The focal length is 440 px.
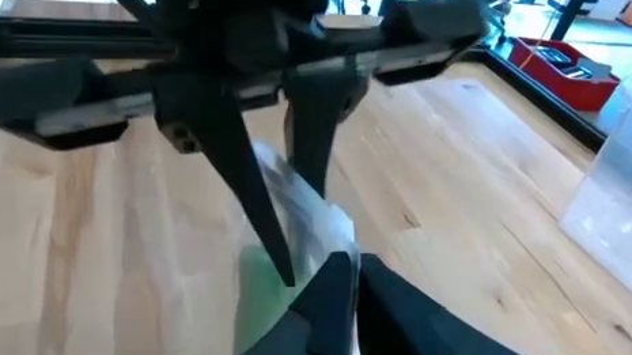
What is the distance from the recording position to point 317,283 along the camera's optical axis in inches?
3.38

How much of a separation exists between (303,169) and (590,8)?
178.81 inches

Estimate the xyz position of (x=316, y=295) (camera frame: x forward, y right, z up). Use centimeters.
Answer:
(8.0, 0.0, -2.2)

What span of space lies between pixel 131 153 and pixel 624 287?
1.540ft

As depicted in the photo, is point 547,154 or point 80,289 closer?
point 80,289

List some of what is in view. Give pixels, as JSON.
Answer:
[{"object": "green roll", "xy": [265, 289]}]

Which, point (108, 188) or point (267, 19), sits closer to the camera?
point (267, 19)

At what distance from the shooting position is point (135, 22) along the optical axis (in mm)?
595

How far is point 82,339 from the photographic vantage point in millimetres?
270

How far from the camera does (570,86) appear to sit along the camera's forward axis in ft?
7.92

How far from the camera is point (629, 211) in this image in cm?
38.3

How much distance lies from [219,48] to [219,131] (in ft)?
0.10

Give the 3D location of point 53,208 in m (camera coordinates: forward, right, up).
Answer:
(0.350, -0.211, -0.025)

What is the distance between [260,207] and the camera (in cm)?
16.3

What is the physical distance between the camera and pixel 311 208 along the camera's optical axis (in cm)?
15.2

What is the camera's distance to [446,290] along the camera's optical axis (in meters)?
0.35

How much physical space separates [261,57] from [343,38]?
1.39 inches

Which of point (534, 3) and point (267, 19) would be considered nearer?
point (267, 19)
